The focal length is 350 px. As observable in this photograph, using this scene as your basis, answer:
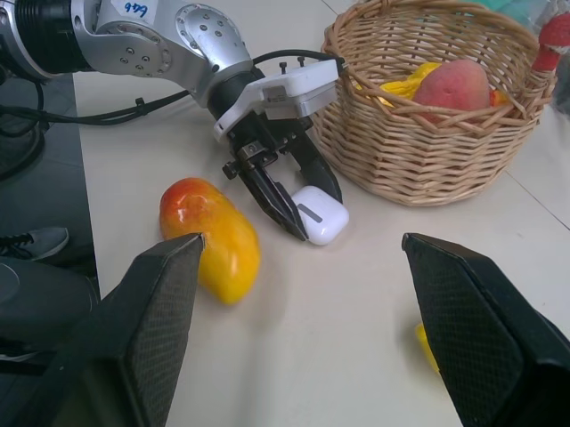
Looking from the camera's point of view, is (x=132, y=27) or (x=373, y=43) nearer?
(x=132, y=27)

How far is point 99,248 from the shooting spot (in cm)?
28.2

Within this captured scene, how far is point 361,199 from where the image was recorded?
0.325m

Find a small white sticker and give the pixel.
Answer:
(136, 8)

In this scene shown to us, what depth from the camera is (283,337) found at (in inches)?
9.79

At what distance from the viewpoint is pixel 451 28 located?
370 millimetres

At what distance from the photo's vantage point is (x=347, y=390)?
0.751 ft

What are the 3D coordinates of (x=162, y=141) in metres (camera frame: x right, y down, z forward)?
(-0.120, -0.072, 0.360)

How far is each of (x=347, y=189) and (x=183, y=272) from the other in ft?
0.871

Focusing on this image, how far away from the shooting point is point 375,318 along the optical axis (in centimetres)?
25.9

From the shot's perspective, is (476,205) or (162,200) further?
(476,205)

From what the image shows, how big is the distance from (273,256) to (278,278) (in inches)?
0.78

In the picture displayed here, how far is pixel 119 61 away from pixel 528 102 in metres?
0.301

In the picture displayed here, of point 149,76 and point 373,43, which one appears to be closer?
point 149,76

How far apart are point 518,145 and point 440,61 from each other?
145mm

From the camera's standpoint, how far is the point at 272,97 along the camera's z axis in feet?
0.772

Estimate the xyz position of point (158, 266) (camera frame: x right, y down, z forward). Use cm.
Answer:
(-2.5, 1.1, 7.4)

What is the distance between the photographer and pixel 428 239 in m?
0.093
